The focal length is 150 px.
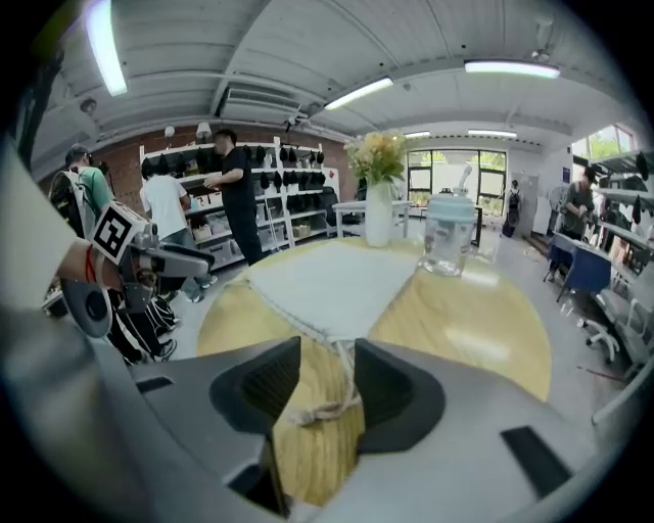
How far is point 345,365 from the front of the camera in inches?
5.08

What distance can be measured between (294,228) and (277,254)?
2.572 m

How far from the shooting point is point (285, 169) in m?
2.368

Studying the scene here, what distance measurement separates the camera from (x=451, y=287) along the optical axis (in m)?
0.226

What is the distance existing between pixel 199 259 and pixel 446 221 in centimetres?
40.3

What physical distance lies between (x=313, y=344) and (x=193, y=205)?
2.435 metres

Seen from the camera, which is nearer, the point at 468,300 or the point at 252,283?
the point at 468,300

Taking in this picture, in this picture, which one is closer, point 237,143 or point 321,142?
point 237,143

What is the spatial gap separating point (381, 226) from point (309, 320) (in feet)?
1.044

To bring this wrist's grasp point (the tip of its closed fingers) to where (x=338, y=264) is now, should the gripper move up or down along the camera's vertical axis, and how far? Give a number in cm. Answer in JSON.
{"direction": "up", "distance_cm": 4.9}

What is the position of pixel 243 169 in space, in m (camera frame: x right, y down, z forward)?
(-0.809, -0.874, 1.198)

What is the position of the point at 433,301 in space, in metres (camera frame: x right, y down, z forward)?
(0.157, 0.060, 0.203)

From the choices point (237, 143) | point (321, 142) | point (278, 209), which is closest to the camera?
point (237, 143)

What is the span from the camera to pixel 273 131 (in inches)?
97.48

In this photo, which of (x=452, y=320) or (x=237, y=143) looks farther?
(x=237, y=143)

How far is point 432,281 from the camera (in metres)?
0.249

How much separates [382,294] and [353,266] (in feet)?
0.358

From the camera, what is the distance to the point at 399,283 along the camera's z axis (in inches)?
9.44

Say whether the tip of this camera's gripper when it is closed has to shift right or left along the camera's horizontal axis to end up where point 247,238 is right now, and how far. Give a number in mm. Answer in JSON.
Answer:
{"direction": "left", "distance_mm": 879}

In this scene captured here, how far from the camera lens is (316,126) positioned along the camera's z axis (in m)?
2.740

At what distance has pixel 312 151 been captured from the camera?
261.1 cm

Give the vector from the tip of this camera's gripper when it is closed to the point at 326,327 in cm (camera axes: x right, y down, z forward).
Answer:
(0.3, 2.2, 6.2)

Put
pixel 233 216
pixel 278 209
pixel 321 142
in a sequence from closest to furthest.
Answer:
pixel 233 216
pixel 278 209
pixel 321 142

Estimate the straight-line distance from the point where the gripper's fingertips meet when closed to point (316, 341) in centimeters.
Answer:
6.5

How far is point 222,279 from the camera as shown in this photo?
1.870 m

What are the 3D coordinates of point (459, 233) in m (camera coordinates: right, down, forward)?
(0.215, -0.048, 0.209)

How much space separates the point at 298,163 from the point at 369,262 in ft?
9.795
